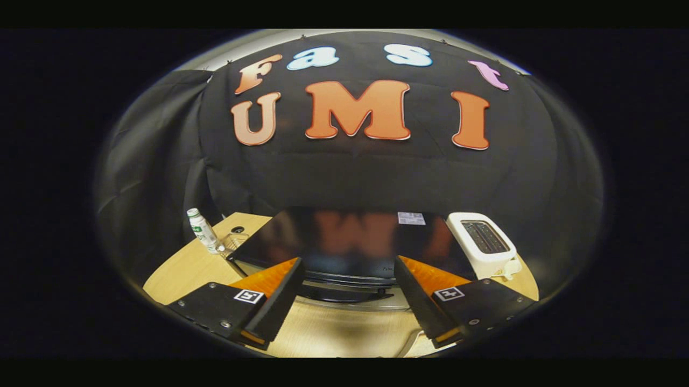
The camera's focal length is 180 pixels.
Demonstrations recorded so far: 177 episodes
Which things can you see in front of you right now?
I can see colourful letters on a dark cloth, a small bottle, a glossy black panel, a white device with a dark grille, a wooden table and two gripper fingers.
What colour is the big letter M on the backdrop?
The big letter M is orange.
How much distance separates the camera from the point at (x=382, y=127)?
Around 59.6 centimetres
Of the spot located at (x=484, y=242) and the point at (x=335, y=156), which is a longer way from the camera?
The point at (x=335, y=156)
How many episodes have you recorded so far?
177 episodes
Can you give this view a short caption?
Fisheye view of a gripper facing a lettered backdrop
